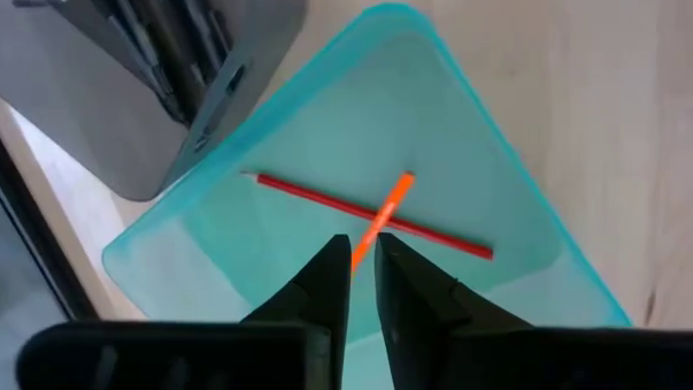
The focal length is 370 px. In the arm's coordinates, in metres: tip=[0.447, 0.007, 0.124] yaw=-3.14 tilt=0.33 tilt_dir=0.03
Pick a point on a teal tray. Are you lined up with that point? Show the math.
Teal tray: at (476, 150)
Spot straight below the gripper: (417, 147)
Error right in the image ≈ 0.034 m
Error up in the image ≈ 0.001 m
Image right, in the arm's axes = (cos(yaw), sin(yaw)) = (cos(-3.14), sin(-3.14)) = (-1.000, -0.002)
Image up, in the arm's axes = (-sin(yaw), cos(yaw)) = (0.002, -1.000)
Move = error right * image right + error up * image up = 0.034 * (-1.000, -0.002) + 0.001 * (0.002, -1.000) = (-0.034, -0.001) m
Goal = tip + move = (0.447, 0.007) + (-0.034, -0.001) = (0.413, 0.006) m
Distance to move = sqrt((-0.034)^2 + (-0.001)^2) = 0.034 m
Lined up (within 0.02 m)? 0.034 >= 0.02, so no
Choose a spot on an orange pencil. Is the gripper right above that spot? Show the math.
Orange pencil: at (392, 198)
Spot straight below the gripper: (417, 147)
Error right in the image ≈ -0.013 m
Error up in the image ≈ -0.035 m
Image right, in the arm's axes = (cos(yaw), sin(yaw)) = (cos(-3.14), sin(-3.14)) = (-1.000, -0.002)
Image up, in the arm's axes = (-sin(yaw), cos(yaw)) = (0.002, -1.000)
Move = error right * image right + error up * image up = -0.013 * (-1.000, -0.002) + (-0.035) * (0.002, -1.000) = (0.013, 0.035) m
Goal = tip + move = (0.447, 0.007) + (0.013, 0.035) = (0.460, 0.042) m
Distance to move = sqrt(0.013^2 + 0.035^2) = 0.037 m
Lined up (within 0.02 m)? 0.037 >= 0.02, so no
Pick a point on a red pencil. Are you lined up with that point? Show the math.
Red pencil: at (301, 190)
Spot straight below the gripper: (417, 147)
Error right in the image ≈ -0.076 m
Error up in the image ≈ -0.037 m
Image right, in the arm's axes = (cos(yaw), sin(yaw)) = (cos(-3.14), sin(-3.14)) = (-1.000, -0.002)
Image up, in the arm's axes = (-sin(yaw), cos(yaw)) = (0.002, -1.000)
Move = error right * image right + error up * image up = -0.076 * (-1.000, -0.002) + (-0.037) * (0.002, -1.000) = (0.076, 0.037) m
Goal = tip + move = (0.447, 0.007) + (0.076, 0.037) = (0.523, 0.044) m
Distance to move = sqrt(0.076^2 + 0.037^2) = 0.085 m
Lined up (within 0.02 m)? 0.085 >= 0.02, so no
